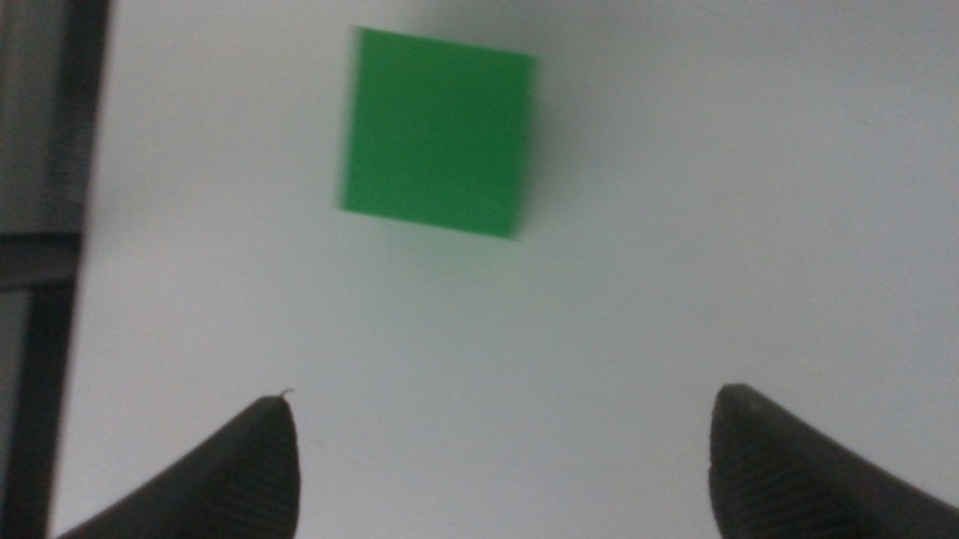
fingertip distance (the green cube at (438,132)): 10 cm
